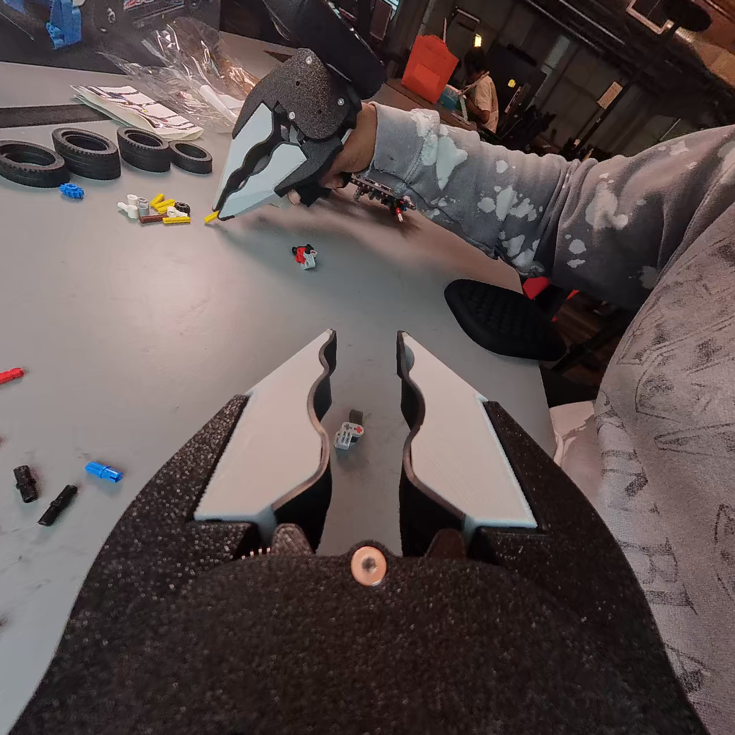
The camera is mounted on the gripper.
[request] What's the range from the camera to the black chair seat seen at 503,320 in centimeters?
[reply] Approx. 38.8 cm.
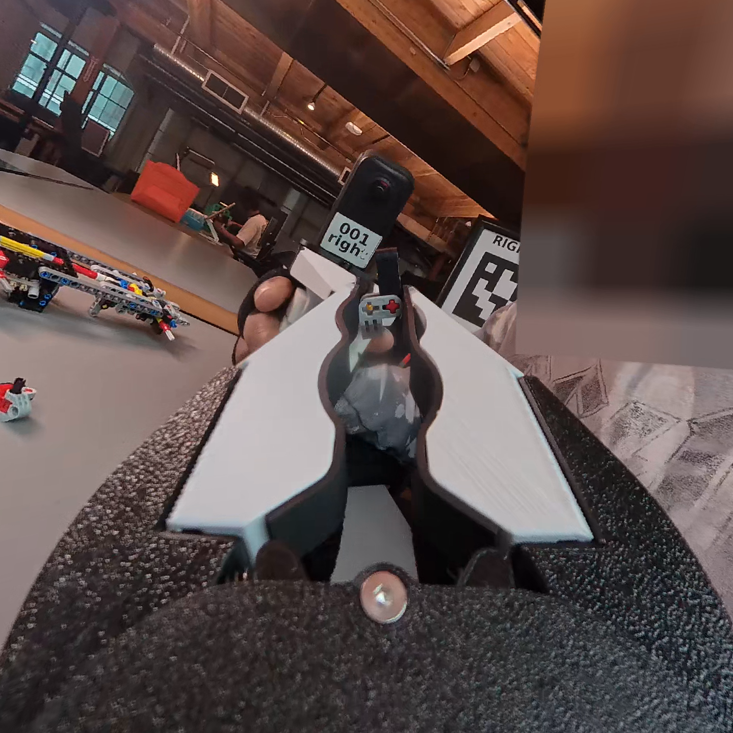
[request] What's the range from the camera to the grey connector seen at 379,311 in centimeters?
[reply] Approx. 14.1 cm.
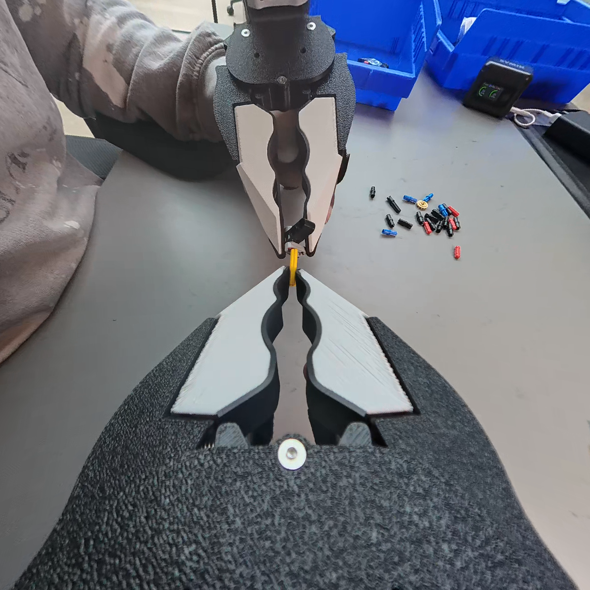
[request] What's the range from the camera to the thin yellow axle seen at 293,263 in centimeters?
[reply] Approx. 14.5 cm.
